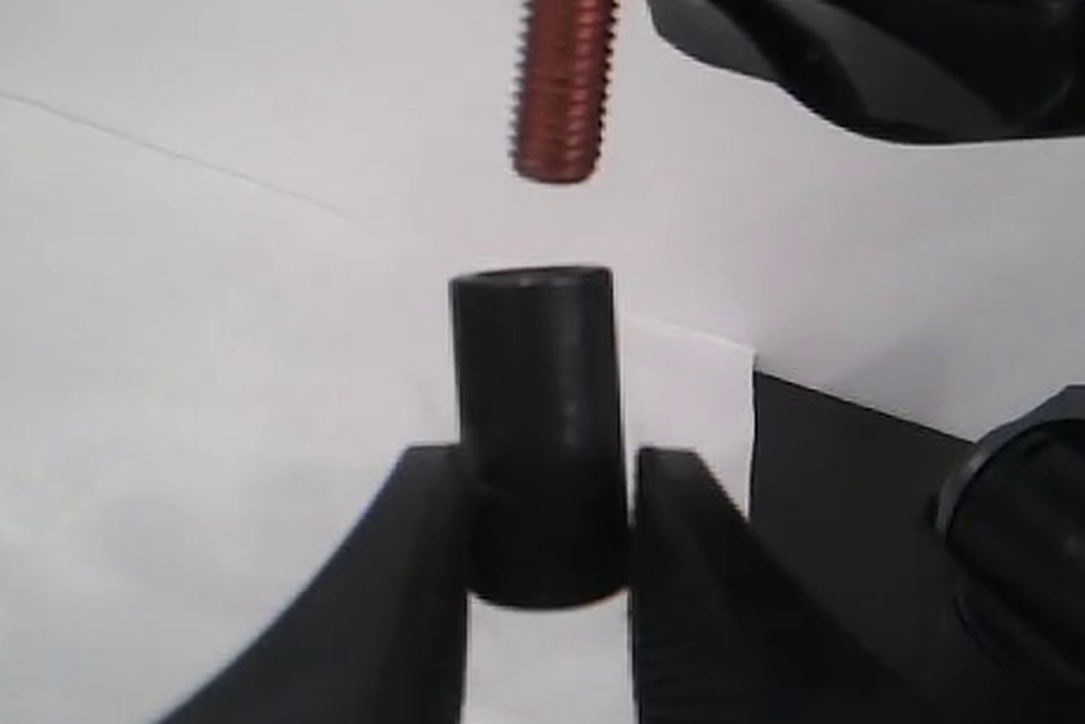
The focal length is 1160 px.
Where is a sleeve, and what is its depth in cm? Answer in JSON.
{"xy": [538, 413], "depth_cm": 11.5}
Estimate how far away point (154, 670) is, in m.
0.420
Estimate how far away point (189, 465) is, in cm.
50.8
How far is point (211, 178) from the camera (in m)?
0.722
